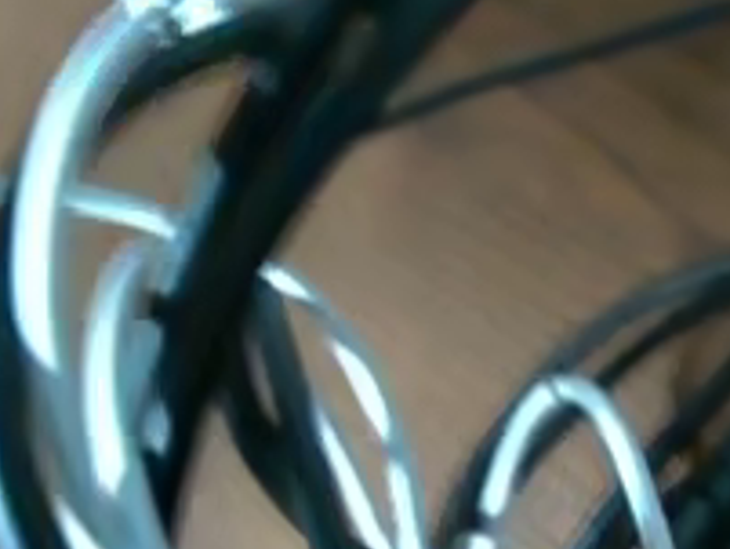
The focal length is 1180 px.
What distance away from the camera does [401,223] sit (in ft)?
0.920

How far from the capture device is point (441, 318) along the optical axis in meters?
0.262

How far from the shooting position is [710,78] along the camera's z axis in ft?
0.770

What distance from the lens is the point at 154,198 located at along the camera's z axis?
13.81 inches

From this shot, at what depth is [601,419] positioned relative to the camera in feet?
0.716

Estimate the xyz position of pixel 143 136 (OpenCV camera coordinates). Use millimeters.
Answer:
(-66, -41, 366)

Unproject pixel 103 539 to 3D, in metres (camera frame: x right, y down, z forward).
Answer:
(-0.023, 0.024, 0.104)

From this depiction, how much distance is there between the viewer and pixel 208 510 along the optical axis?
29.3 cm

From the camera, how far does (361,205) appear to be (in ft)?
0.956

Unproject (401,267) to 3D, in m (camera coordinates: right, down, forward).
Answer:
(0.009, -0.001, 0.276)

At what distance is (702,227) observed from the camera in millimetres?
224

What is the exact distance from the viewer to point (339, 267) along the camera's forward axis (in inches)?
11.40
